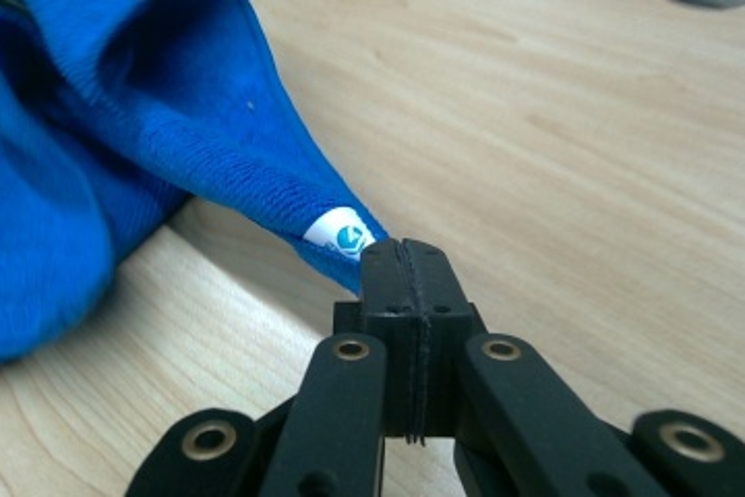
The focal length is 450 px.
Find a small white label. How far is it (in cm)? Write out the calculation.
Pixel: (336, 232)
Endpoints: (329, 248), (359, 217)
Size in pixels = √((359 - 329)² + (248 - 217)²) = 43 px
Real size ≈ 1.2 cm
Depth = focal length · real size / size in pixels = 450 · 1.2 / 43 = 12.6 cm
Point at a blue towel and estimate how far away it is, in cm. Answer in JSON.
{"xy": [81, 69], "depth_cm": 15.4}
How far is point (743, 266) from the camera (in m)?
0.154
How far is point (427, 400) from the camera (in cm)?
7.8
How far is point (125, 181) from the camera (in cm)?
18.1
